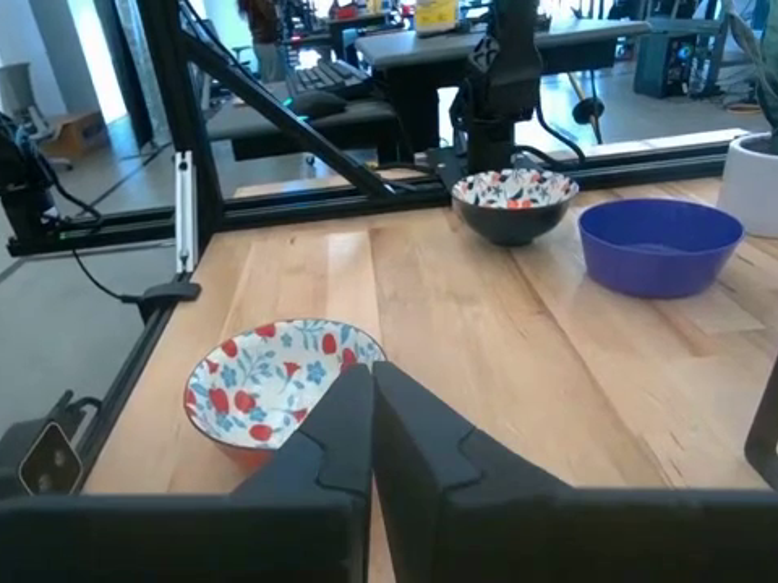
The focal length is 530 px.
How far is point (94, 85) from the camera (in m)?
4.777
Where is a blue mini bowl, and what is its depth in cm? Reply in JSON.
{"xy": [637, 256], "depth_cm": 40.6}
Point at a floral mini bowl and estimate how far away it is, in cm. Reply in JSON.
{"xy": [508, 217], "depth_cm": 49.4}
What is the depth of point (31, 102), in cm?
448.7
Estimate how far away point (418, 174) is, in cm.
76.5
